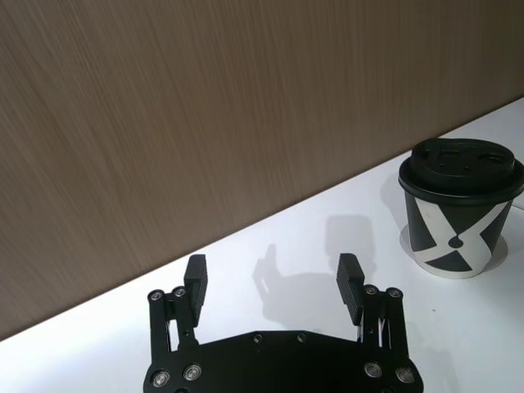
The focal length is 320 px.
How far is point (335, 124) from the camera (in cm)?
43.4
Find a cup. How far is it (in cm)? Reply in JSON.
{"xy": [461, 184], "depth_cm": 23.3}
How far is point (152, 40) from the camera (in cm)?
29.7
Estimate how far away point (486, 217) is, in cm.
23.6
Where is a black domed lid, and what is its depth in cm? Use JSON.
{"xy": [446, 171], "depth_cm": 24.2}
